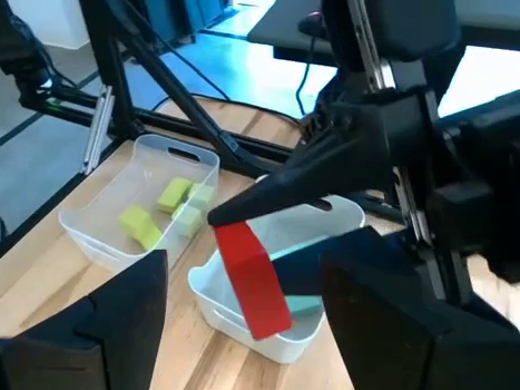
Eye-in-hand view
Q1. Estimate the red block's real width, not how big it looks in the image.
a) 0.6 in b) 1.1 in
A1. a

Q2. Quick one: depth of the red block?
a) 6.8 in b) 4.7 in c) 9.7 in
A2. b

